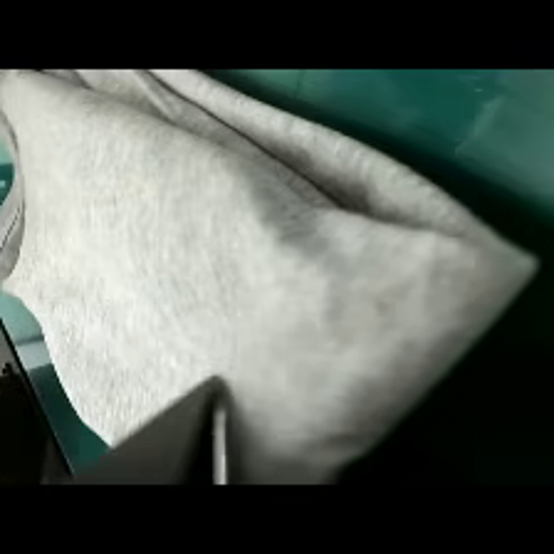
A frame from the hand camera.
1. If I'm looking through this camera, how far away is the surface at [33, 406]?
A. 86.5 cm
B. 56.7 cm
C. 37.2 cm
B
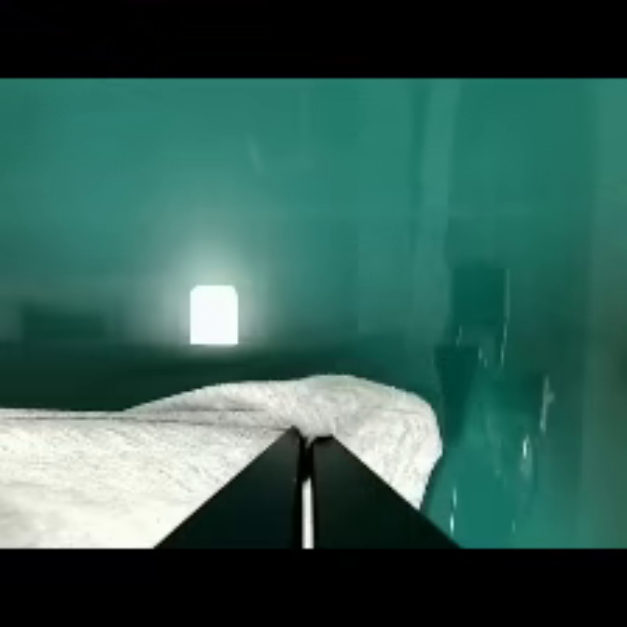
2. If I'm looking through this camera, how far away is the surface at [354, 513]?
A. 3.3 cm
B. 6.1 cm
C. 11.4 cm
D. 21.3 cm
C
